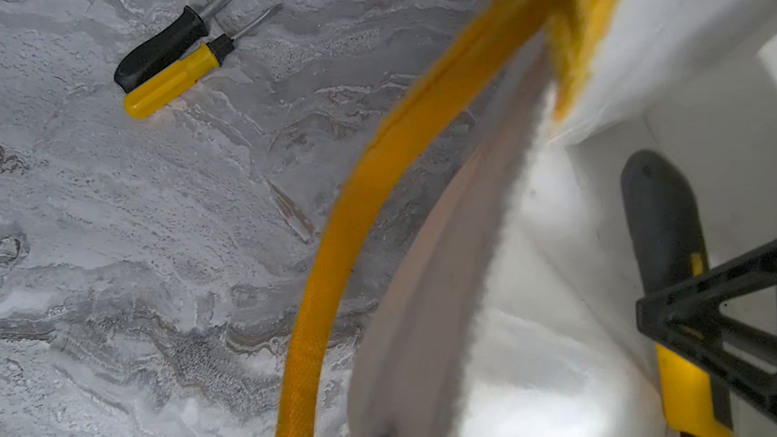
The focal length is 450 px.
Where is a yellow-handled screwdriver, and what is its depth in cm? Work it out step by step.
Location: (167, 85)
Opposite edges: (127, 112), (280, 8)
Size in the image = √((280 − 127)² + (112 − 8)²) = 185 px
Real size ≈ 13.7 cm
Distance from the camera = focal length × real size ÷ size in the image = 450 × 13.7 ÷ 185 = 33.3 cm
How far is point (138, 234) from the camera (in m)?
0.32
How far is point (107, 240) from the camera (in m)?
0.32
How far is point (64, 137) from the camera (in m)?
0.34
